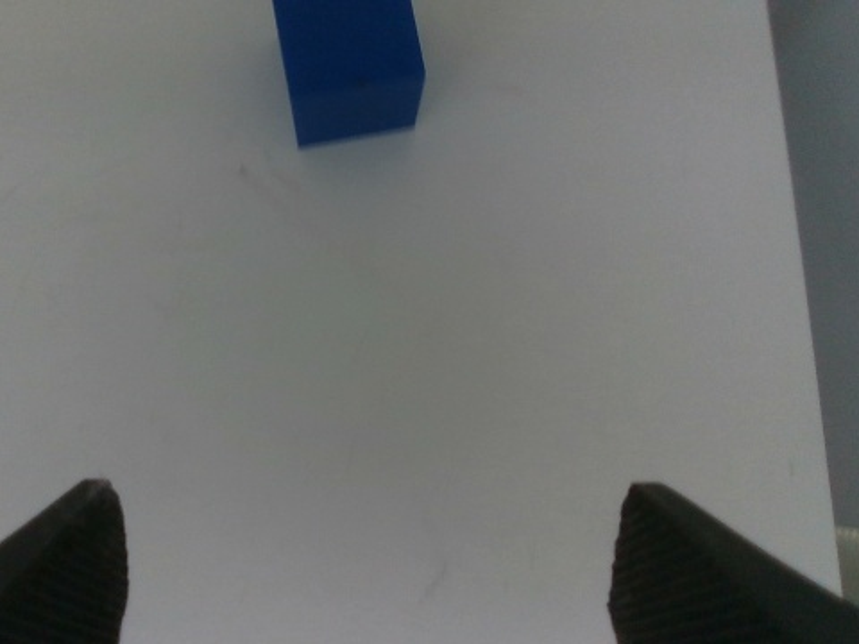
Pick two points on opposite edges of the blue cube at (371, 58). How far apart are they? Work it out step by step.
Physical size ≈ 5.0 cm
Opposite edges: (287, 73), (419, 50)
Size in the image = √((419 − 287)² + (73 − 50)²) = 134 px
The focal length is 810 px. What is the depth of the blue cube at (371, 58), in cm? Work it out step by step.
Depth = focal length × physical size / size in the image = 810 × 5.0 / 134 = 30.2 cm
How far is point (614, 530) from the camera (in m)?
0.322
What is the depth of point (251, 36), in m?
0.364
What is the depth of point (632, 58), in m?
0.353
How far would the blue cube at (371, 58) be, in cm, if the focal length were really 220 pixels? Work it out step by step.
Depth = focal length × physical size / size in the image = 220 × 5.0 / 134 = 8.2 cm
